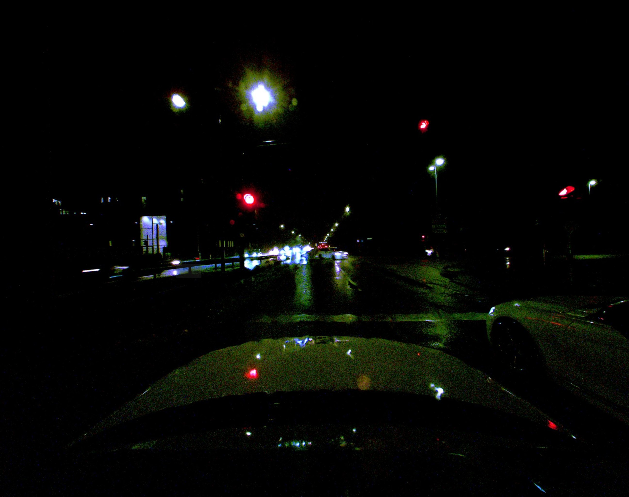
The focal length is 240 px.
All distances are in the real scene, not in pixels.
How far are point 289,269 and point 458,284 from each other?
9327 mm

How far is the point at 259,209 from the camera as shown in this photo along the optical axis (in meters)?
8.93

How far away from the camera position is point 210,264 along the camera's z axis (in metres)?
15.0

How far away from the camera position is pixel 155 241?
28.3m

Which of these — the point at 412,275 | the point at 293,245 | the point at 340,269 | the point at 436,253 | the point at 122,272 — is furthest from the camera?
the point at 293,245

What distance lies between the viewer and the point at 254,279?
9.66m

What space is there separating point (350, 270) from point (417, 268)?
469cm

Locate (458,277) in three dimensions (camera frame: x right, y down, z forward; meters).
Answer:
(6.55, 1.41, 11.08)

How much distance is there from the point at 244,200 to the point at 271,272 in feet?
15.3

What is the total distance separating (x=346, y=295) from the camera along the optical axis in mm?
7490

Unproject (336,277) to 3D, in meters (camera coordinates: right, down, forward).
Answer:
(0.92, 1.52, 12.18)

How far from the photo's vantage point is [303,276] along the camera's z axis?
1261 cm

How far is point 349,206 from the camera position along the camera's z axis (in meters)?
58.7

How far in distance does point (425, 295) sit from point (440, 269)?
882 centimetres

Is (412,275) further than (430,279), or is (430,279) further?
(412,275)

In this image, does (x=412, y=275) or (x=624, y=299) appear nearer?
(x=624, y=299)

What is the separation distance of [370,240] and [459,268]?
31436 millimetres

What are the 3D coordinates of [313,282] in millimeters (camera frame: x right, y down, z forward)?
(-223, 1562, 10638)

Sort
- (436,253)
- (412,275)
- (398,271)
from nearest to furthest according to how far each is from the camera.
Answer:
1. (412,275)
2. (398,271)
3. (436,253)

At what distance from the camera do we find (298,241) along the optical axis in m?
42.4

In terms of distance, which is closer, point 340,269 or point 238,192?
point 238,192

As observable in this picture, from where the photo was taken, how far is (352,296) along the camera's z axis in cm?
734

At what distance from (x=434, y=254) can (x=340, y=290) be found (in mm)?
27048
